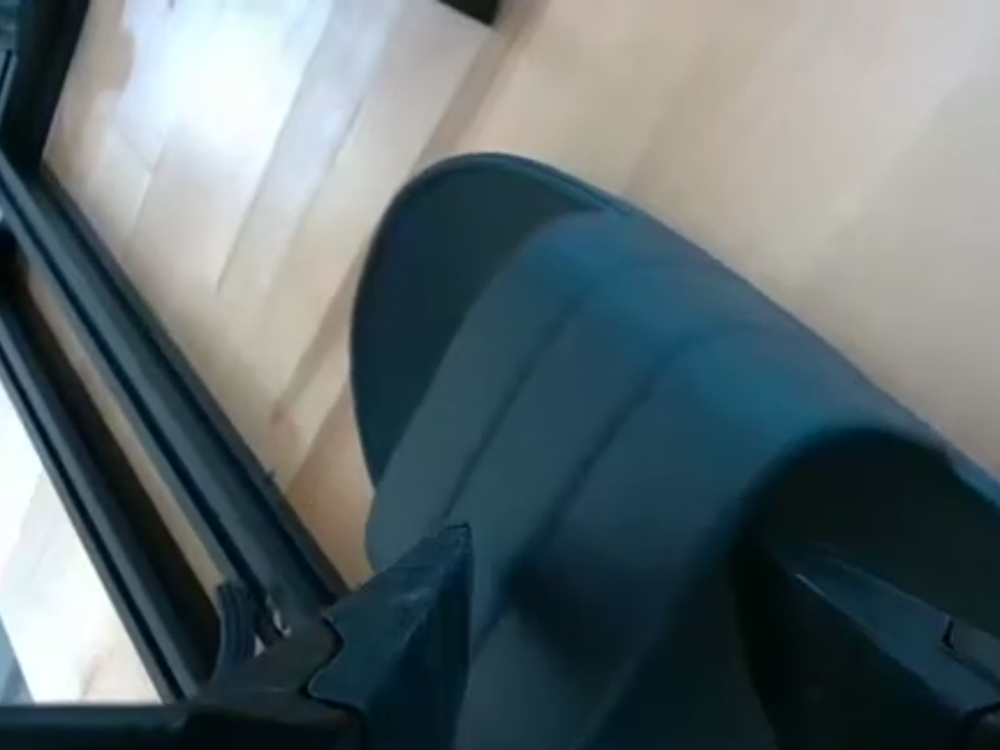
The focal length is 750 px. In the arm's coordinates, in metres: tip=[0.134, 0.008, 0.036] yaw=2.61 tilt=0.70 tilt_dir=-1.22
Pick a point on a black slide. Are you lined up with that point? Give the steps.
Black slide: at (695, 510)
Going straight down, the gripper lands at: (585, 555)
Offset right in the image ≈ 0.021 m
Offset up in the image ≈ 0.008 m
Image right, in the arm's axes = (cos(yaw), sin(yaw)) = (cos(2.61), sin(2.61)) = (-0.862, 0.507)
Image up, in the arm's axes = (-sin(yaw), cos(yaw)) = (-0.507, -0.862)
Move = offset right * image right + offset up * image up = 0.021 * (-0.862, 0.507) + 0.008 * (-0.507, -0.862) = (-0.022, 0.004) m
Goal = tip + move = (0.134, 0.008) + (-0.022, 0.004) = (0.112, 0.012) m
Distance to move = sqrt((-0.022)^2 + 0.004^2) = 0.022 m
Lined up (within 0.02 m)? 0.022 >= 0.02, so no
